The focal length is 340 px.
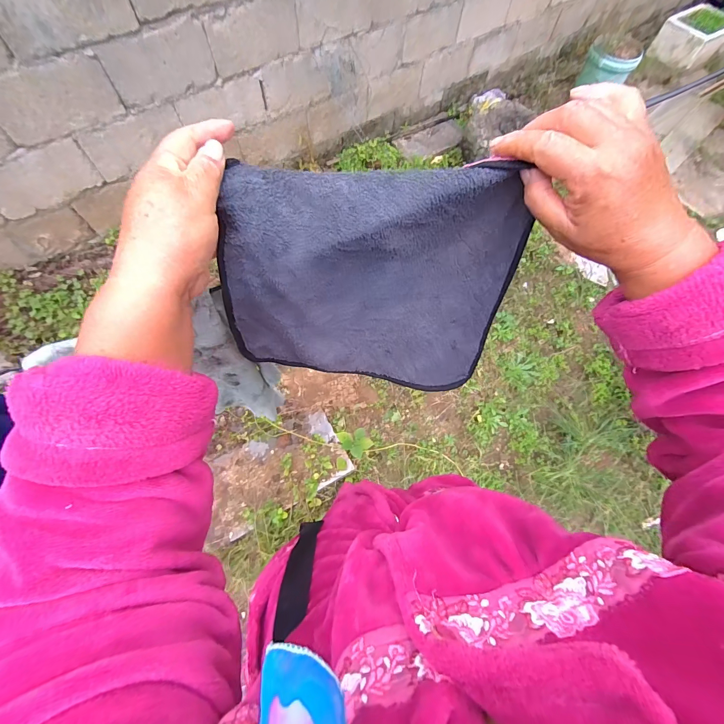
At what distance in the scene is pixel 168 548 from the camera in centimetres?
22.6

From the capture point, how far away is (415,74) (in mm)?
1988

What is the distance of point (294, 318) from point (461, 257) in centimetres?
17.8

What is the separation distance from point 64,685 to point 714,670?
0.933 ft

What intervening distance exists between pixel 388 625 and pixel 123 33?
5.941 ft

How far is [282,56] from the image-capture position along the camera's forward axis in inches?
59.40

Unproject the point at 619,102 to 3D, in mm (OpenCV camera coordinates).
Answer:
(185, -186, 242)

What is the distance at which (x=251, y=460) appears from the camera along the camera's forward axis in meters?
1.309

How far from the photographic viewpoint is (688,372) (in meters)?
0.261

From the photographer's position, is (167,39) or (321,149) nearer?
(167,39)

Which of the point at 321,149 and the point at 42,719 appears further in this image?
the point at 321,149

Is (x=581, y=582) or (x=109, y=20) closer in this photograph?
(x=581, y=582)

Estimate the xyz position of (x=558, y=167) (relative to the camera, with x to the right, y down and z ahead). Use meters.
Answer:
(0.136, -0.134, 0.233)

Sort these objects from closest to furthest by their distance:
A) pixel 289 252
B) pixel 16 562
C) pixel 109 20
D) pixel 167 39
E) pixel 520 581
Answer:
pixel 16 562 < pixel 520 581 < pixel 289 252 < pixel 109 20 < pixel 167 39

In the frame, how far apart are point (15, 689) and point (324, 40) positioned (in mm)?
2139

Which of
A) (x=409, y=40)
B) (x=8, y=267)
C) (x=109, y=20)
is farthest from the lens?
(x=409, y=40)

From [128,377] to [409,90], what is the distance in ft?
8.260

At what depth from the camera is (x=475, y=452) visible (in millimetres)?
1386

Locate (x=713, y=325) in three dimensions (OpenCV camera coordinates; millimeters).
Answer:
(249, -26, 239)

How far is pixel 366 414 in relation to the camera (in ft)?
4.704

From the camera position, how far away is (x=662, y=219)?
23.7cm

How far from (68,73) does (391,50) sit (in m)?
1.479

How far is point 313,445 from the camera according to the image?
4.328 ft
